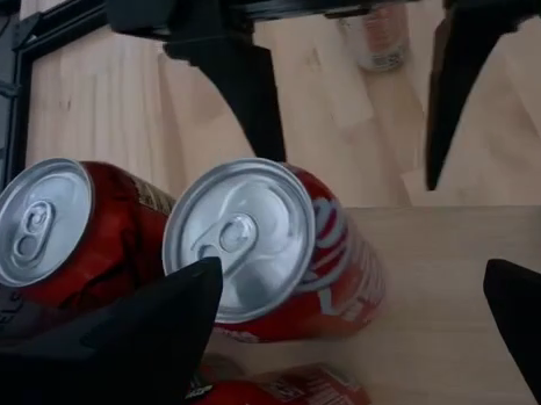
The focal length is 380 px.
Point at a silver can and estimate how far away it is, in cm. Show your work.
Location: (375, 30)
Edge pixels: (350, 49), (408, 28)
Span in pixels = sqrt((408 - 350)^2 + (49 - 28)^2) = 62 px
Physical span ≈ 6.5 cm
Distance from the camera = focal length * physical span / span in pixels = 380 * 6.5 / 62 = 39.8 cm
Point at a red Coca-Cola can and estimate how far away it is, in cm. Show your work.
Location: (71, 245)
Edge pixels: (66, 307), (87, 161)
Span in pixels = sqrt((87 - 66)^2 + (307 - 161)^2) = 148 px
Physical span ≈ 5.9 cm
Distance from the camera = focal length * physical span / span in pixels = 380 * 5.9 / 148 = 15.1 cm
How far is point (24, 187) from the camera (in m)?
0.155
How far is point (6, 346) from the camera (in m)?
0.171
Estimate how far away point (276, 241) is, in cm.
11.4
